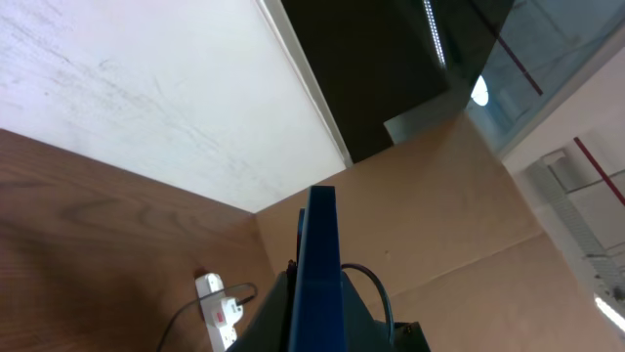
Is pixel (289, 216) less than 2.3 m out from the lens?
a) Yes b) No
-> a)
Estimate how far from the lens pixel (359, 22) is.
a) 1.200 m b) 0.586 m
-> b)
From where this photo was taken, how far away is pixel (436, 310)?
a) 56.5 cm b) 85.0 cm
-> b)
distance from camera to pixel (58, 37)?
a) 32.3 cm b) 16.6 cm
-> a)
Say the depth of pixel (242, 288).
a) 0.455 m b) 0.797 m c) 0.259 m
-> b)
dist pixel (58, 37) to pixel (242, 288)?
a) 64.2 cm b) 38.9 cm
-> a)
